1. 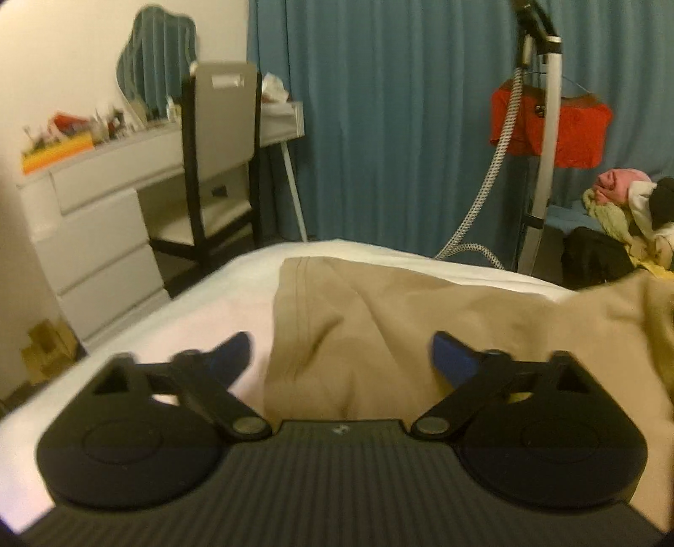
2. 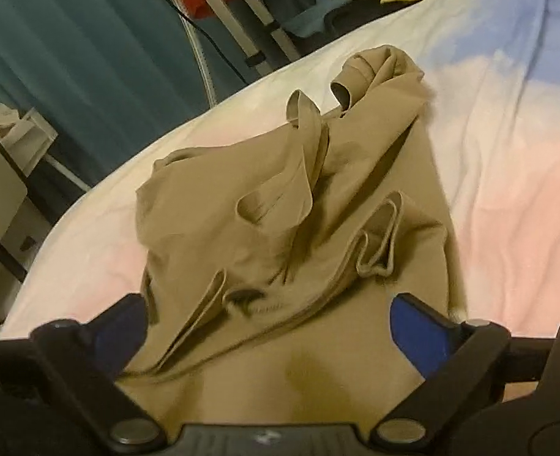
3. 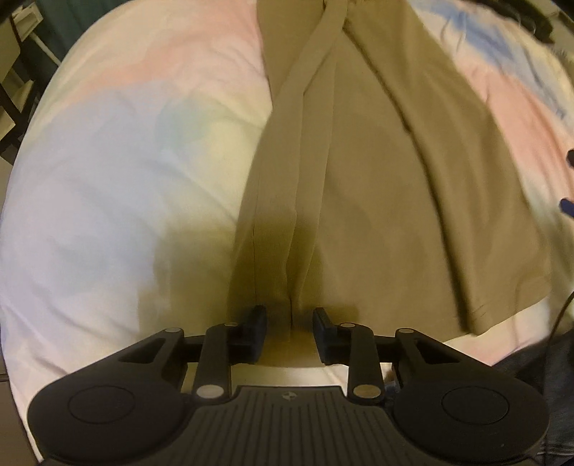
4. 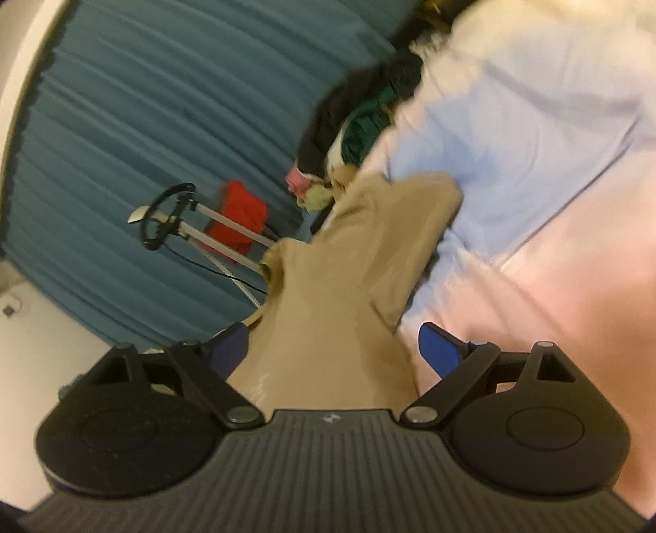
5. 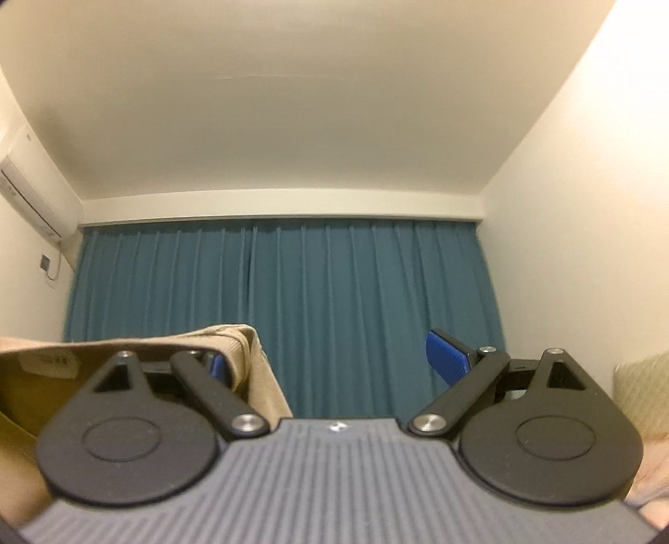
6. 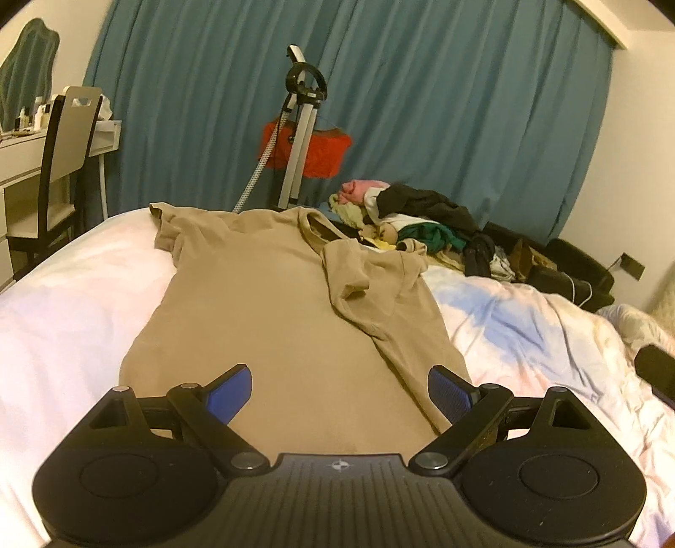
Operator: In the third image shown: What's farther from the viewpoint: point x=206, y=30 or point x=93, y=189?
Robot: Point x=206, y=30.
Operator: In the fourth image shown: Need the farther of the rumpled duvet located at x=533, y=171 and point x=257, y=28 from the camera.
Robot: Point x=257, y=28.
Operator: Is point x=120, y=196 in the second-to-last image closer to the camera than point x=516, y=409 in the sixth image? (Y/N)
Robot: N.
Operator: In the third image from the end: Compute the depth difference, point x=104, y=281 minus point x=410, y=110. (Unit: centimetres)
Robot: Roughly 114.3 cm.
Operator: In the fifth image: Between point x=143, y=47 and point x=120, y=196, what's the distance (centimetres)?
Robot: Roughly 126.6 cm.
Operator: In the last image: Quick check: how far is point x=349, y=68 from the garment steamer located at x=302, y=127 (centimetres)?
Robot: Roughly 63.6 cm.
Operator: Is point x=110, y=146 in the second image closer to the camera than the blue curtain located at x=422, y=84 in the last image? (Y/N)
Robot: N.
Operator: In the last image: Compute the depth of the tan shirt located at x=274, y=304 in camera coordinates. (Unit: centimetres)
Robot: Roughly 39.1 cm.
